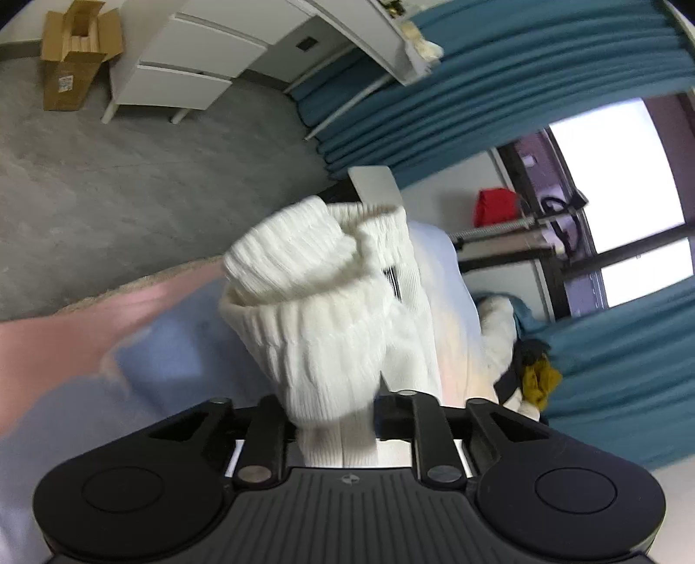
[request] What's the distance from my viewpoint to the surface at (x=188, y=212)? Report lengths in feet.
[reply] approximately 3.2ft
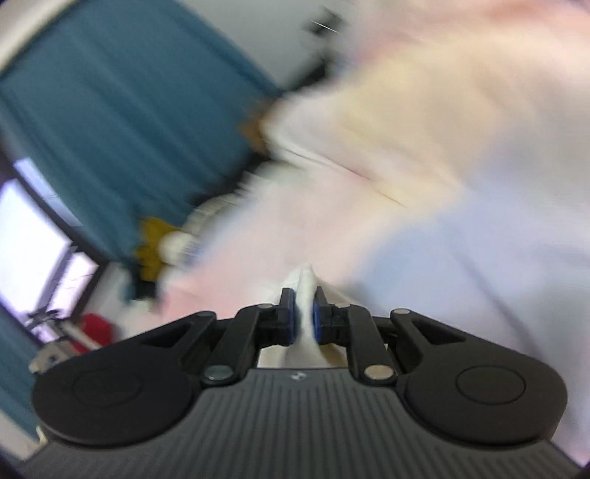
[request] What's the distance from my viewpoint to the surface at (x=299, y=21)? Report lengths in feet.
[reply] approximately 3.7ft
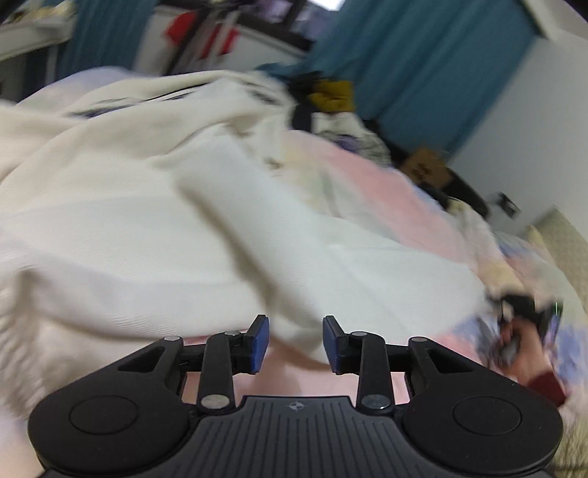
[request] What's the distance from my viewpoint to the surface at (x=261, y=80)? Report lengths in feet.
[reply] approximately 3.7ft
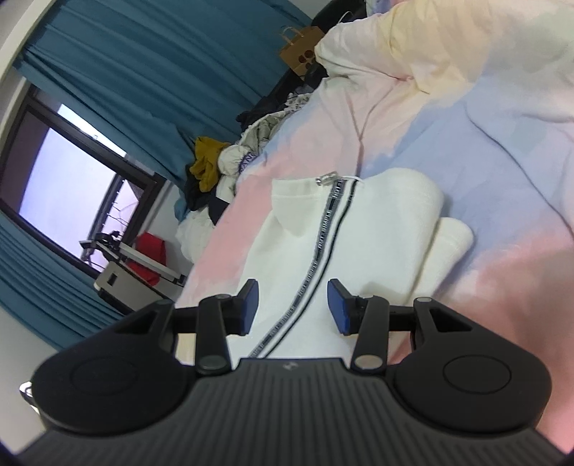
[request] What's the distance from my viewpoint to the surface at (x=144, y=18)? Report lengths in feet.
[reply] approximately 3.7ft
